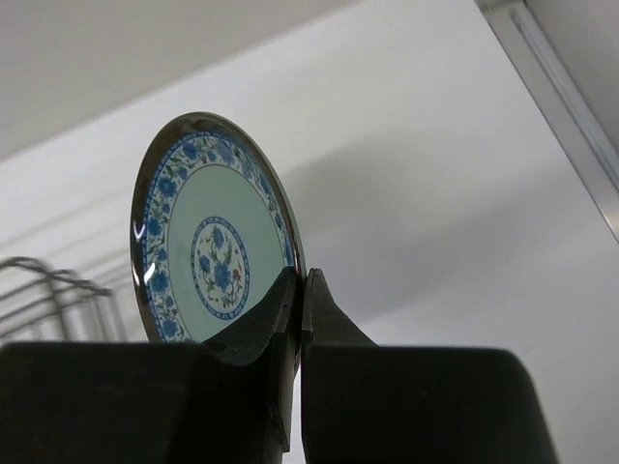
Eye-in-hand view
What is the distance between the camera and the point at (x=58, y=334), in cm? Close to 36.1 cm.
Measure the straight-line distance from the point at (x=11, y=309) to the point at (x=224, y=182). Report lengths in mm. The distance is about 339 mm.
